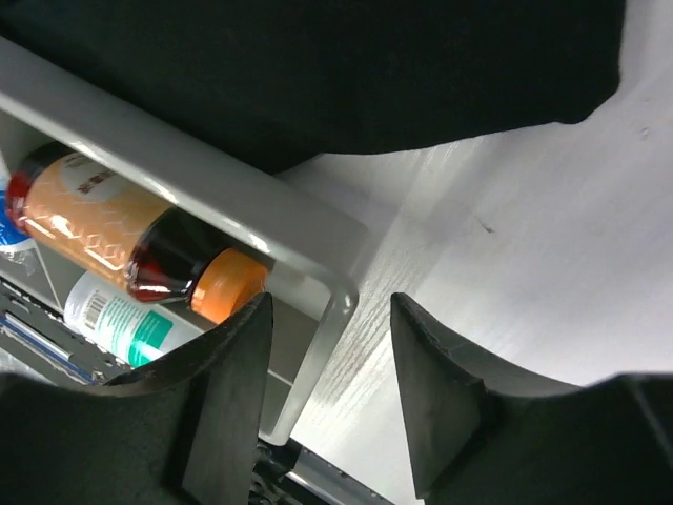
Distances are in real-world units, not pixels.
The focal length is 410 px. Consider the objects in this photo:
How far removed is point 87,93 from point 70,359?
11.39 inches

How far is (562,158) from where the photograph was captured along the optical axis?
0.120 metres

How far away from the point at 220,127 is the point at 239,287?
0.186ft

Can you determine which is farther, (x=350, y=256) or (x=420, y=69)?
(x=350, y=256)

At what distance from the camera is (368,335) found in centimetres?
19.3

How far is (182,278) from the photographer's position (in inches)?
6.00

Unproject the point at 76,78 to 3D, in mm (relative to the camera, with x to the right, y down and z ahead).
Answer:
(-96, -65, 150)

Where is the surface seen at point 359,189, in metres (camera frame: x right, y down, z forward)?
(0.008, -0.024, 0.153)

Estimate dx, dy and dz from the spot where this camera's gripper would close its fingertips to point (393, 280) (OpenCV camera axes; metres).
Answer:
(0.025, -0.006, 0.019)

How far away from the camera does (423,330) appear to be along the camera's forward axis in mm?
104

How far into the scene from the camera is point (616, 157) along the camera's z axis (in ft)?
0.377

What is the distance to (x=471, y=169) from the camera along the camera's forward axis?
13.3 cm

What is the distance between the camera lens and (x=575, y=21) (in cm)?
8.8

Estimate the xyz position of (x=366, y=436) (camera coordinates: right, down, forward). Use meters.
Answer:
(0.018, 0.107, 0.240)

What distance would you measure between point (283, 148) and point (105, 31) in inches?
2.33

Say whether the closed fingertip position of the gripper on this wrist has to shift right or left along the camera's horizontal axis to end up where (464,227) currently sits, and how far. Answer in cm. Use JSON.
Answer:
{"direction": "right", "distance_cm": 4.7}

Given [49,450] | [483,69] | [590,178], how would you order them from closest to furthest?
[49,450] → [483,69] → [590,178]

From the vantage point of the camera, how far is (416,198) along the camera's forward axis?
5.73 inches

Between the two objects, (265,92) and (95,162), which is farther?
(95,162)

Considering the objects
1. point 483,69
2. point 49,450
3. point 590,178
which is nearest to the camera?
point 49,450

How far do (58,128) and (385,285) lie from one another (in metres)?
0.129

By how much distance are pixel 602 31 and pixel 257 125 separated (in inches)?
3.60

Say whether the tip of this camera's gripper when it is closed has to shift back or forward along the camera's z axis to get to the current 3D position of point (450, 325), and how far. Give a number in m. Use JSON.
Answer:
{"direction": "forward", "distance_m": 0.021}

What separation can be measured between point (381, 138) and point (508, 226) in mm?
55

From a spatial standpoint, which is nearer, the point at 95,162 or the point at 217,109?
the point at 217,109

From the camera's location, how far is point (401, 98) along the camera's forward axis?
0.108 meters

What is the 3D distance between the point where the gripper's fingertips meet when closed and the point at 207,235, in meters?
0.055
